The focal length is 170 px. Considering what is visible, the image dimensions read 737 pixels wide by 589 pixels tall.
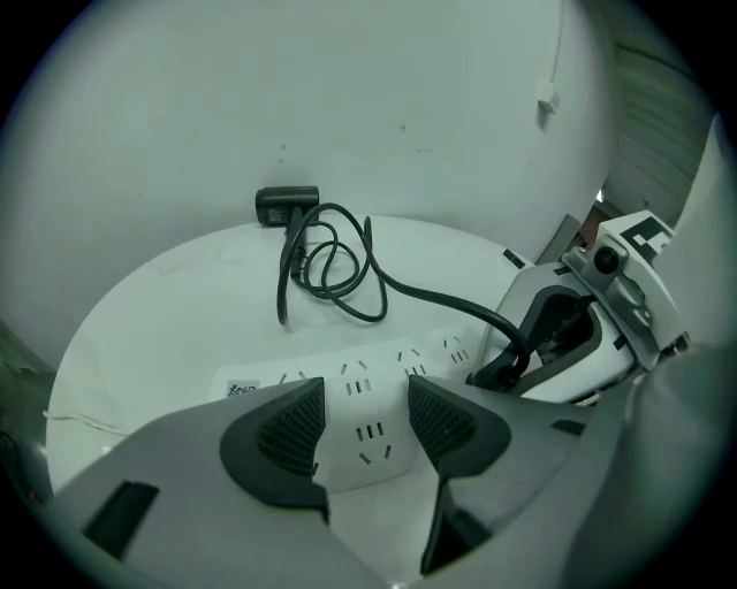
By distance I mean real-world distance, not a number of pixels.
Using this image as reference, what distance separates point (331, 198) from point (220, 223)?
0.256 m

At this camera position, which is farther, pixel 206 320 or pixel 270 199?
pixel 270 199

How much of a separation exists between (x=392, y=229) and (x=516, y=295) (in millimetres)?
327

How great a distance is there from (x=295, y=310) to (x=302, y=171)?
0.297 metres

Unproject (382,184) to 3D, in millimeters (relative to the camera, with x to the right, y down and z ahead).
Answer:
(34, -261, 373)

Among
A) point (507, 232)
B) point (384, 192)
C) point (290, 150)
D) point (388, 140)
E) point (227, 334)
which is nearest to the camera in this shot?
point (227, 334)

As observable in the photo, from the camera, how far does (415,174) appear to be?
37.5 centimetres

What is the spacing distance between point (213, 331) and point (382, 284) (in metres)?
0.207

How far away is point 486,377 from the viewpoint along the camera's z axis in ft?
0.236

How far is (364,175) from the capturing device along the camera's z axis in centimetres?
34.6

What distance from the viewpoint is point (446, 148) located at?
345 mm

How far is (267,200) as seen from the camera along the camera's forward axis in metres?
0.263

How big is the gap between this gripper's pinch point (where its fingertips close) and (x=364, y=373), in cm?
1.1

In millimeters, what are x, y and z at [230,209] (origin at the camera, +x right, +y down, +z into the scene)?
(-292, -179, 291)

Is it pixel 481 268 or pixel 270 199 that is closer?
pixel 270 199

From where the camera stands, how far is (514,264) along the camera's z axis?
0.426 metres

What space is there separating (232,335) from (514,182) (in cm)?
83.7

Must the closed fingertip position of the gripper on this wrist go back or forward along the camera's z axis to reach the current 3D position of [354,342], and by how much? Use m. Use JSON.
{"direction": "forward", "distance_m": 0.059}

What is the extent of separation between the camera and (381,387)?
0.109 meters

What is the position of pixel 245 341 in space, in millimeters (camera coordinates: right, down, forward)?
(-118, 46, 145)

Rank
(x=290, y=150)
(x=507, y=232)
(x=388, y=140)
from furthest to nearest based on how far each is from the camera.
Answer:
(x=507, y=232)
(x=388, y=140)
(x=290, y=150)

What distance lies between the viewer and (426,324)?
0.198m

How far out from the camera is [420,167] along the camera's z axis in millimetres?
366

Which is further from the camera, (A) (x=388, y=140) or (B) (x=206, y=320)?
(A) (x=388, y=140)

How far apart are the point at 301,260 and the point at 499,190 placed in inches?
25.84

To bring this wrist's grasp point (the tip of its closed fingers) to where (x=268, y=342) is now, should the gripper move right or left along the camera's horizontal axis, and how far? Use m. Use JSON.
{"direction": "left", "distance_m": 0.103}

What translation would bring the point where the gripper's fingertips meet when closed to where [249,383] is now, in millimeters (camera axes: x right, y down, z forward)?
(-108, 22, 10)
